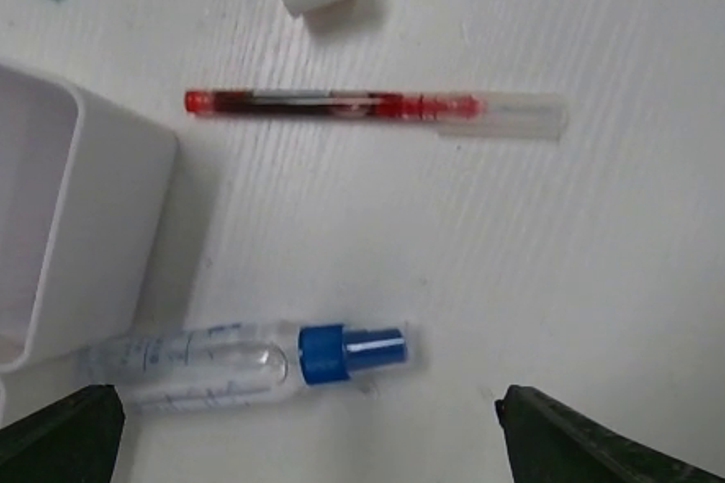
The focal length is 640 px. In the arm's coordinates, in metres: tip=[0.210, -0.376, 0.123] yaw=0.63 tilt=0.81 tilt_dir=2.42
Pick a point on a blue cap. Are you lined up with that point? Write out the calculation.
Blue cap: at (336, 352)
Where the gripper would land if lowered straight down: (371, 350)
Offset right in the picture ≈ -0.012 m
Offset up in the picture ≈ -0.001 m
Picture right, in the arm's axes = (cos(yaw), sin(yaw)) = (cos(0.63), sin(0.63)) = (0.808, 0.589)
Picture up, in the arm's axes = (-sin(yaw), cos(yaw)) = (-0.589, 0.808)
Move = offset right × picture right + offset up × picture up = -0.012 × (0.808, 0.589) + (-0.001) × (-0.589, 0.808) = (-0.009, -0.008) m
Goal = tip + move = (0.210, -0.376) + (-0.009, -0.008) = (0.201, -0.384) m
Distance to move = √((-0.009)² + (-0.008)²) = 0.012 m
Lined up (within 0.02 m)? 0.012 < 0.02, so yes
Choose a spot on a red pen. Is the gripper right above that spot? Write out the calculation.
Red pen: at (455, 112)
Where the gripper would land if lowered straight down: (371, 350)
Offset right in the picture ≈ 0.029 m
Offset up in the picture ≈ 0.086 m
Picture right, in the arm's axes = (cos(yaw), sin(yaw)) = (cos(0.63), sin(0.63)) = (0.808, 0.589)
Picture up, in the arm's axes = (-sin(yaw), cos(yaw)) = (-0.589, 0.808)
Move = offset right × picture right + offset up × picture up = 0.029 × (0.808, 0.589) + 0.086 × (-0.589, 0.808) = (-0.027, 0.087) m
Goal = tip + move = (0.210, -0.376) + (-0.027, 0.087) = (0.183, -0.289) m
Distance to move = √((-0.027)² + 0.087²) = 0.091 m
Lined up (within 0.02 m)? 0.091 ≥ 0.02, so no
